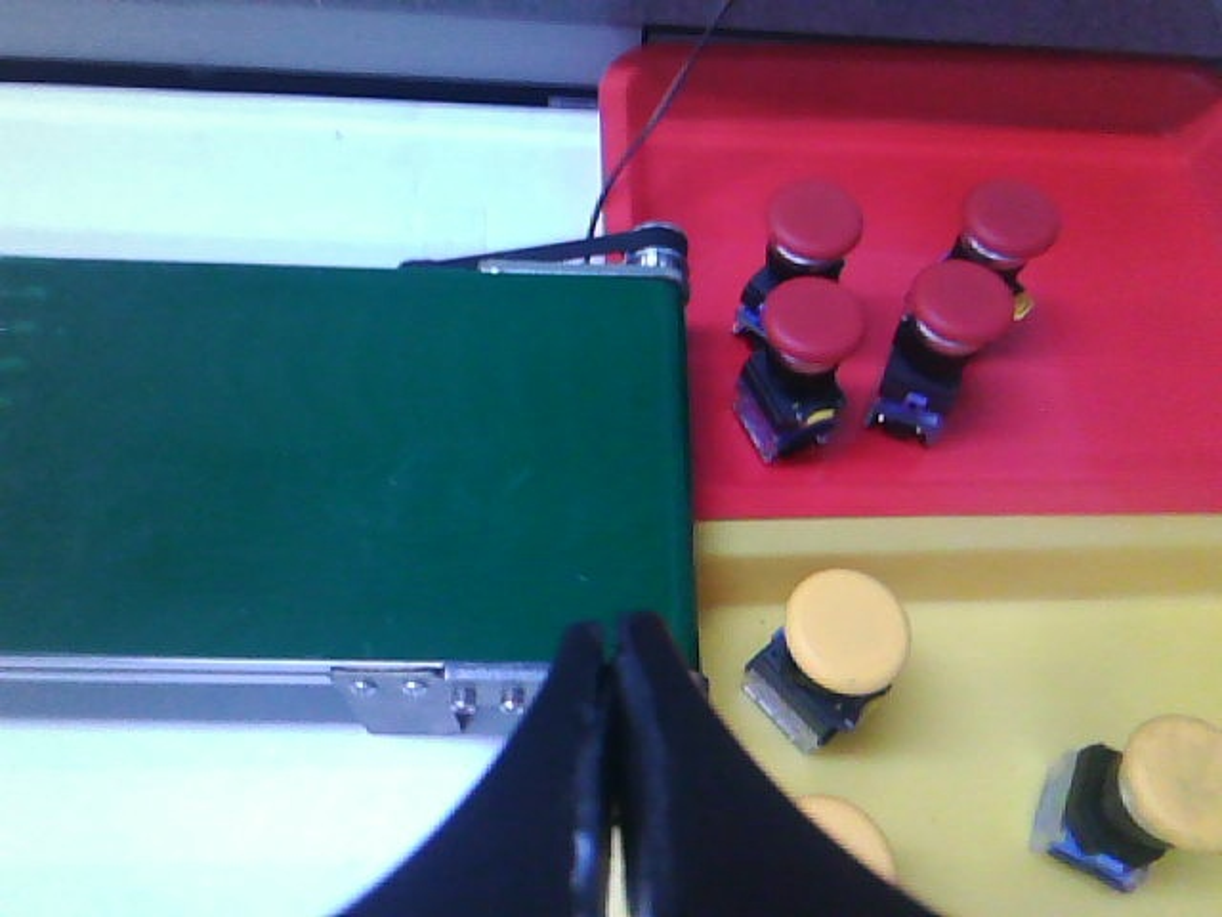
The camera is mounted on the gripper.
which one is more distant the yellow button seen at (846, 625) or the red tray seen at (1083, 415)
the red tray
Find the true width of the yellow button seen at (846, 625).
3.7 cm
Hey, how wide's the red button seen at (812, 214)?
3.6 cm
